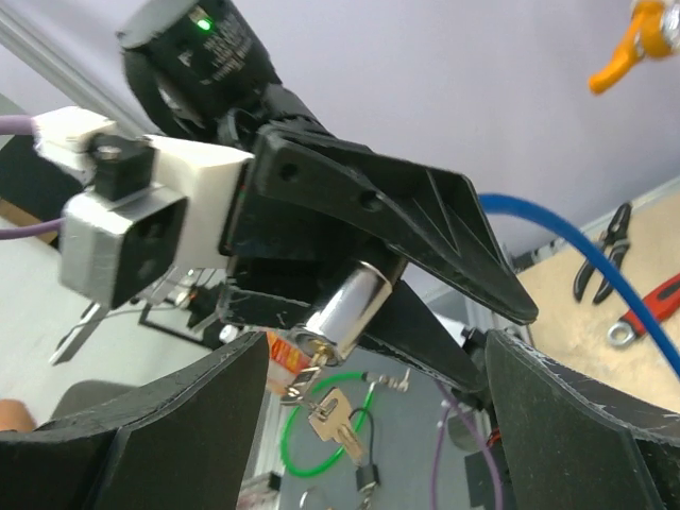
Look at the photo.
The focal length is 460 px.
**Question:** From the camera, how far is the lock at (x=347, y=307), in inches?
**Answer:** Approx. 7.3 inches.

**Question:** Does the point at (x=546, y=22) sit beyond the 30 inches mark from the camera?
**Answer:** No.

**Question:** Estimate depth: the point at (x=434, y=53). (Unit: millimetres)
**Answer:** Approx. 605 millimetres.

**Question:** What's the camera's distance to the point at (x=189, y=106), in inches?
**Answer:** Approx. 9.5 inches.

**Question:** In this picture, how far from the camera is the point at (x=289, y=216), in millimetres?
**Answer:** Approx. 204 millimetres.

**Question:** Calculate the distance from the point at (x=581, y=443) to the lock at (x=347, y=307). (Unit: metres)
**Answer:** Approx. 0.119 metres.

